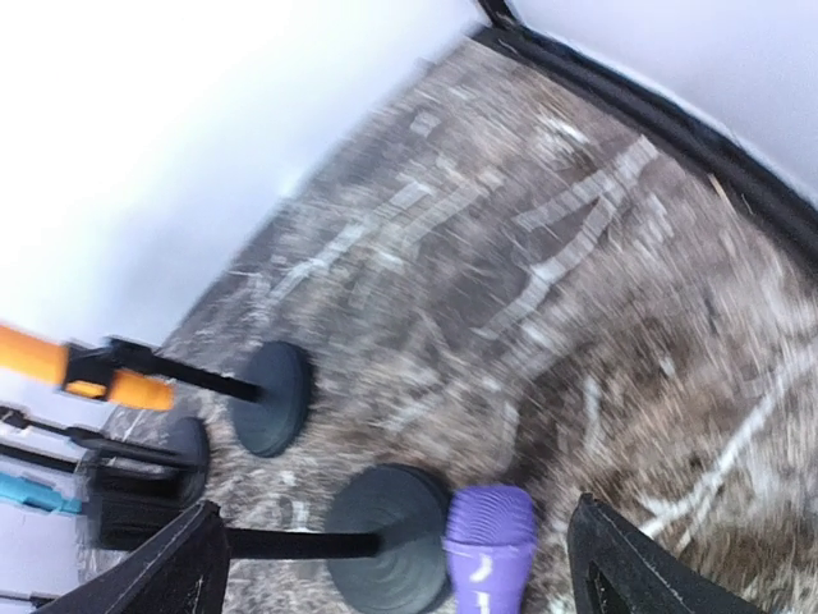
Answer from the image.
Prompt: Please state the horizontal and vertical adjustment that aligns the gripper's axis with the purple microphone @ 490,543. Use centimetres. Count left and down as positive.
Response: [-4.5, 10.1]

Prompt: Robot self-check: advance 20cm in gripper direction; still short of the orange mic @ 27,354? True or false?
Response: false

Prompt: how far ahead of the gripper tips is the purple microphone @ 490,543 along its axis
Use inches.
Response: 2.4

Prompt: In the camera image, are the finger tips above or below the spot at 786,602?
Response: above

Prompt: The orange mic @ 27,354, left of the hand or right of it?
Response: left

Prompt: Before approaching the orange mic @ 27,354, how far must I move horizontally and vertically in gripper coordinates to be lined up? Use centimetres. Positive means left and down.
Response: [27.2, 4.7]

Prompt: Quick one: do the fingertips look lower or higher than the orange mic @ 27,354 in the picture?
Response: lower

